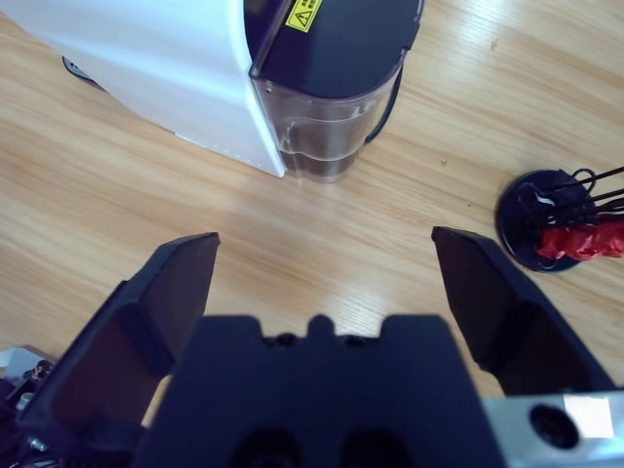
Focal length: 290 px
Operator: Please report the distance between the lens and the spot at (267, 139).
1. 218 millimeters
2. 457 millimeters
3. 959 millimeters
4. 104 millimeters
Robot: 1.
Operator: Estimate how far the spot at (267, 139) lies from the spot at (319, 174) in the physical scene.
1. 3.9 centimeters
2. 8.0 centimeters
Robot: 2.
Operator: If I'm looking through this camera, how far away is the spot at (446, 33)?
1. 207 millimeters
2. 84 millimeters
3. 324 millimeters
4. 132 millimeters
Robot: 3.
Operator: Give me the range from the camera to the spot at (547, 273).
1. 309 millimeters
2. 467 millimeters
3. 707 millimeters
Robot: 1.
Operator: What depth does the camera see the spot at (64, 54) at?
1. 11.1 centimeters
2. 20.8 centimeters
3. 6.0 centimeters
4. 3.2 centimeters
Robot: 2.
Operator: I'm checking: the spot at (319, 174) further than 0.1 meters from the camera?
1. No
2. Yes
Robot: 2.
